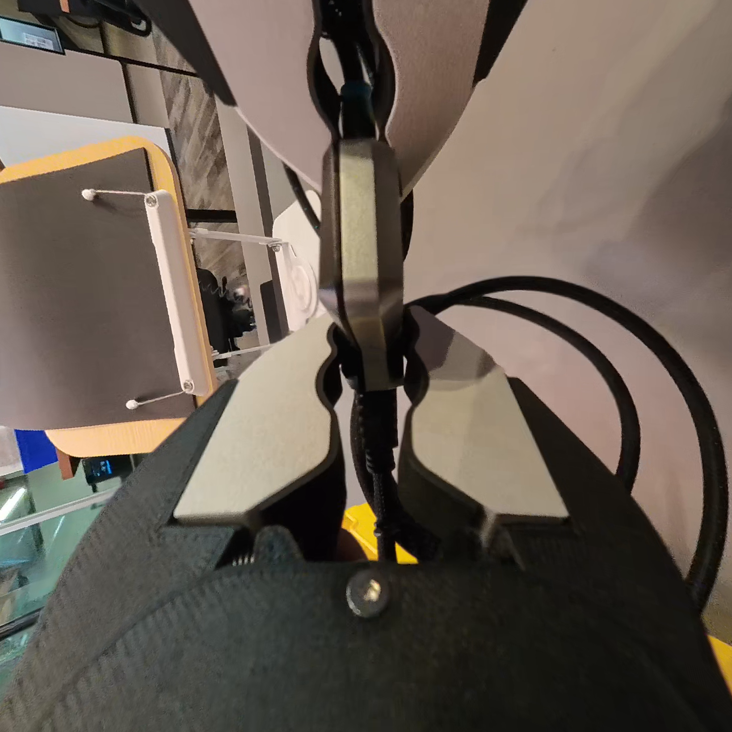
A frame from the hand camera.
Looking through the camera, the grey metal switch at [361, 238] is about 7.4 cm away.
When the pale table at [593, 123] and the dark panel at [82, 308] are compared by distance to the camera, the closer is the pale table.
The estimated depth of the point at [154, 335] from the camera is 39.5 cm.
Judging by eye, the point at [65, 539] is 479.6 cm from the camera.
In camera coordinates, the point at [78, 349] has a depth of 42.2 cm.
The grey metal switch at [361, 238] lies at a distance from the pale table at [593, 123] of about 19.3 cm.
